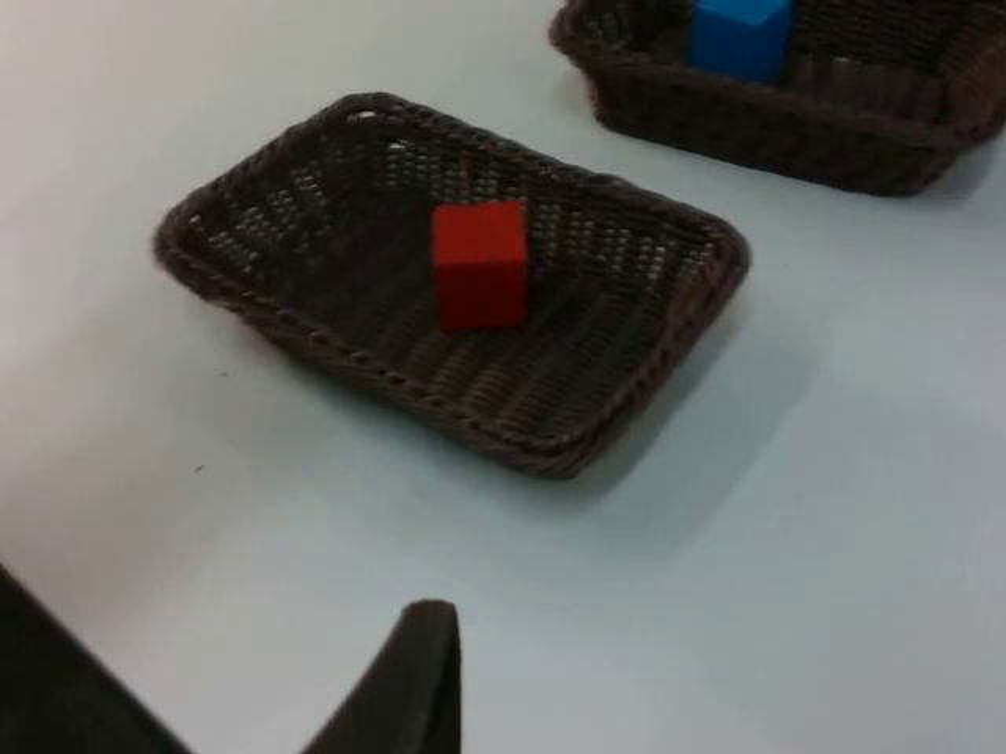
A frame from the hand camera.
Please work out how wide the red cube at (480, 239) is. Measure in cm. A rough figure will do.
The breadth of the red cube at (480, 239) is about 5 centimetres.
I'm trying to figure out if the red cube at (480, 239) or the blue cube at (739, 35) is closer to the camera. Which?
The nearer to the camera, of the red cube at (480, 239) and the blue cube at (739, 35), is the red cube.
Can you measure the blue cube at (739, 35) to the red cube at (480, 239)? Measure in cm. A rough figure will do.
Measured in 3D, the distance from the blue cube at (739, 35) to the red cube at (480, 239) is 27 centimetres.
The red cube at (480, 239) length? Measure in cm. A rough figure will do.
The maximum extent of the red cube at (480, 239) is roughly 7 centimetres.
